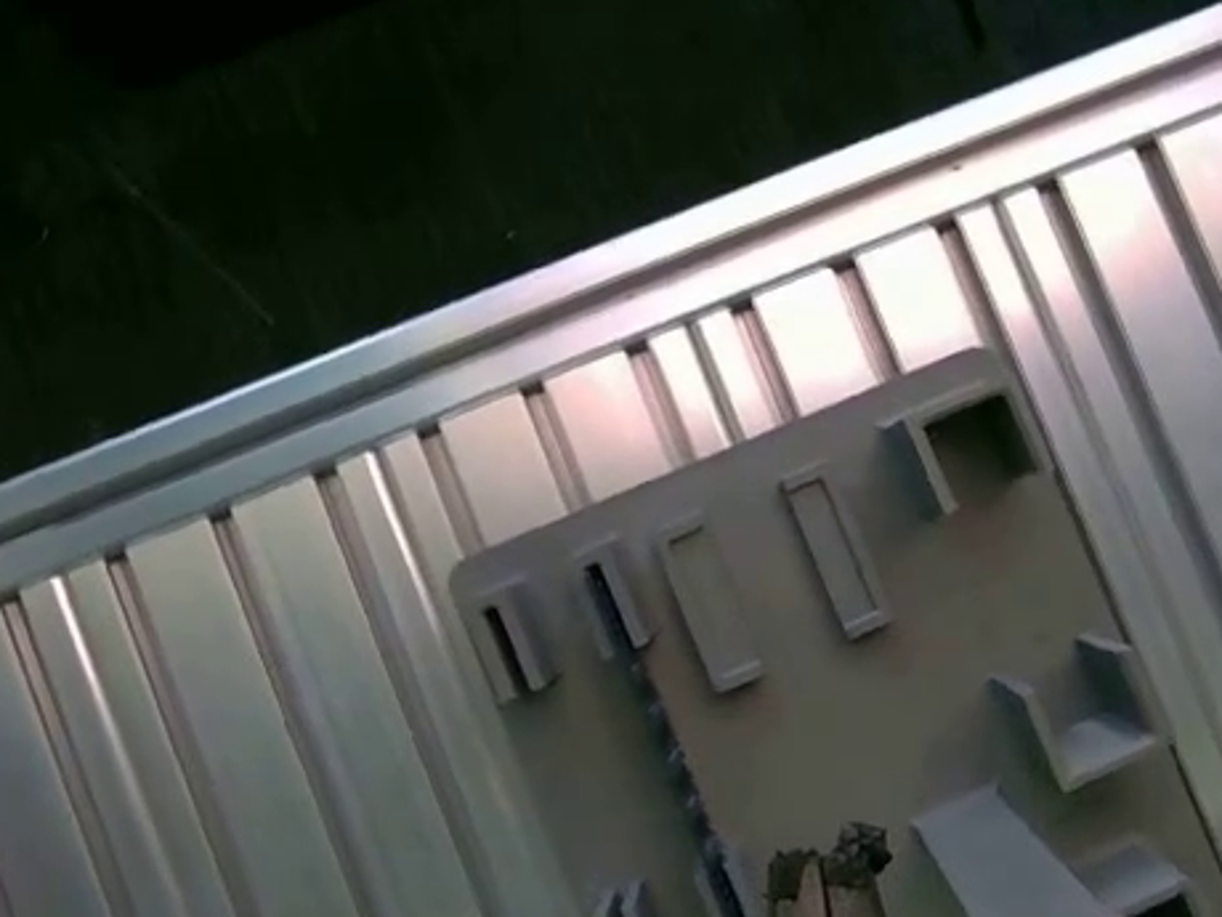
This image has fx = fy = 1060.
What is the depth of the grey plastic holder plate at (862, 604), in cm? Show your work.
Physical size ~ 19.7 cm
Opposite edges: (580, 892), (1133, 671)
Size in pixels = sqrt((1133 - 580)**2 + (892 - 671)**2) = 596 px
Distance = focal length * physical size / size in pixels = 1060 * 19.7 / 596 = 35.0 cm
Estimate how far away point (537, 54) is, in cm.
118.7
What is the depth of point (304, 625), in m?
0.37
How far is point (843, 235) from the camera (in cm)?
37.7
